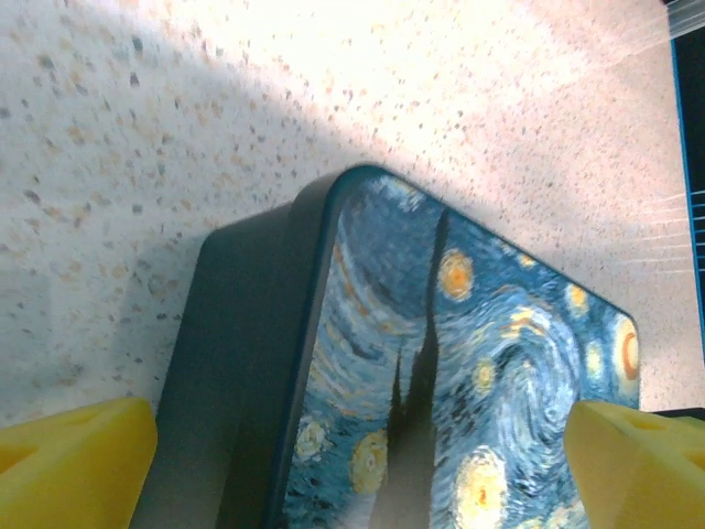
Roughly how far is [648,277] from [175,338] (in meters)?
0.470

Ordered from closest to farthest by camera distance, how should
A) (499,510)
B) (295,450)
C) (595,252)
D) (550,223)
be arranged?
(295,450) → (499,510) → (550,223) → (595,252)

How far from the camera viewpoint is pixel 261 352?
0.085 metres

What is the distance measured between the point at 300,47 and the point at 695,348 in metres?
0.605

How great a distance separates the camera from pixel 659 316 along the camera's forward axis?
0.447m

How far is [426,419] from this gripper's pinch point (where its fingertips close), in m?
0.015

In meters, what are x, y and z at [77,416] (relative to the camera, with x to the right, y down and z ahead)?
(-0.052, 0.029, 0.081)

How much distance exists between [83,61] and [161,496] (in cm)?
12.2

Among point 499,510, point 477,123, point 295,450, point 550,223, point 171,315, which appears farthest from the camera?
point 550,223

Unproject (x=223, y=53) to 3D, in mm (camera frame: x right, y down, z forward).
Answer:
(-46, -75, 152)

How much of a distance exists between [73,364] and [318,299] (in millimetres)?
82

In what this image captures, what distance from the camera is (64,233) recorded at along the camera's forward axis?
11.7 cm

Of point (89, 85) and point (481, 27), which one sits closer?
point (89, 85)

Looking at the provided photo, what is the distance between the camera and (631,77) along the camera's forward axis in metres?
0.457

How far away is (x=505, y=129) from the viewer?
0.274 metres

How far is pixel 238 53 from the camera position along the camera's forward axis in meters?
0.156

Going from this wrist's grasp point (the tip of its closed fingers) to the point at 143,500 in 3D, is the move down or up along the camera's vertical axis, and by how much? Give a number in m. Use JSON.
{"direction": "down", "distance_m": 0.030}

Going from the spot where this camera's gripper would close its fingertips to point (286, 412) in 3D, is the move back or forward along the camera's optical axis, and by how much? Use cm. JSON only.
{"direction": "back", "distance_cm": 2.0}

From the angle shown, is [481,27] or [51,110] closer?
[51,110]

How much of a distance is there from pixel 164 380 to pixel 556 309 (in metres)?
0.125

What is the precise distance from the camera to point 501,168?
0.875ft

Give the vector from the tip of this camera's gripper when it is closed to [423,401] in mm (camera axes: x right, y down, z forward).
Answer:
(14, -4, 1)

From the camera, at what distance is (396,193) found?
93 mm

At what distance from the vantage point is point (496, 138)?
266 mm

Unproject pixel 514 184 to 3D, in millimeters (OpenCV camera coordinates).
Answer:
(105, -51, 276)

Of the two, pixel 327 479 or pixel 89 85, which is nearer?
pixel 327 479

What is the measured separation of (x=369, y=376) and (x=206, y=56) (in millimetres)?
125
